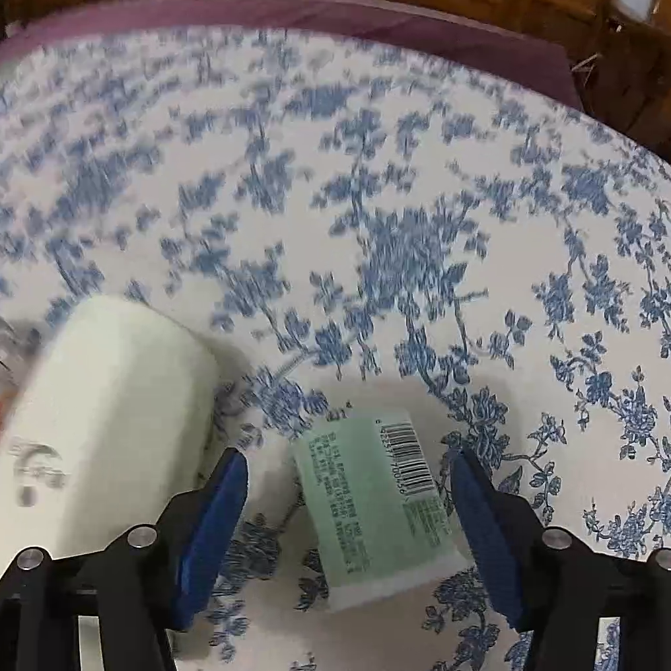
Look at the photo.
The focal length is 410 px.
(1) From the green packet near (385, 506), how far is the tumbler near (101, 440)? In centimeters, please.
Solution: The 3D distance between the green packet near (385, 506) and the tumbler near (101, 440) comes to 8.8 cm.
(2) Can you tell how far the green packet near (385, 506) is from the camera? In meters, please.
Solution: The green packet near (385, 506) is at a depth of 0.120 m.
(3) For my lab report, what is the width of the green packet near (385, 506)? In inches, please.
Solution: Side to side, the width of the green packet near (385, 506) is about 1.6 in.
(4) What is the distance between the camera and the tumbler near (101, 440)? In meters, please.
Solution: From the viewpoint of this photo, the tumbler near (101, 440) is 0.100 m away.
